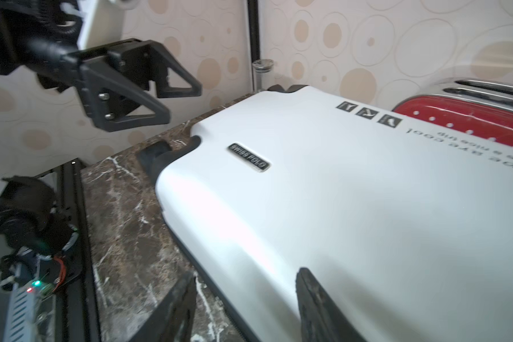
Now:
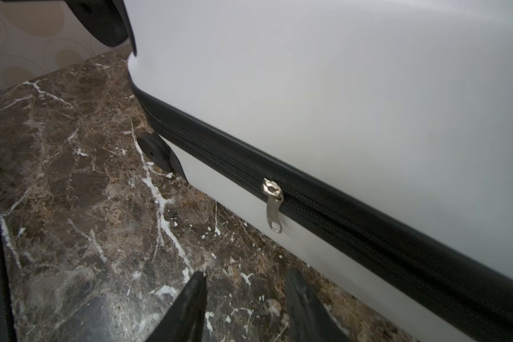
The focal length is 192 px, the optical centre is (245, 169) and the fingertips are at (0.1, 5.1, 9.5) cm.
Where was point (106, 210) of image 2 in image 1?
[160, 269]
